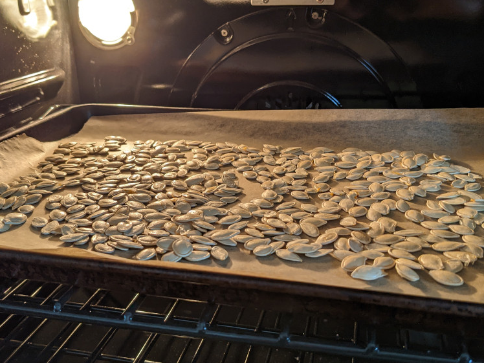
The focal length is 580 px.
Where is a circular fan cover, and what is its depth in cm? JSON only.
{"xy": [292, 64], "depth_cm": 58.1}
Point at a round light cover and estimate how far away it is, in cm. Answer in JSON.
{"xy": [106, 15], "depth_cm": 60.4}
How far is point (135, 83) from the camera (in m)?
0.627
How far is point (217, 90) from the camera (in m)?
0.604
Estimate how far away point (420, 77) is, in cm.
55.5
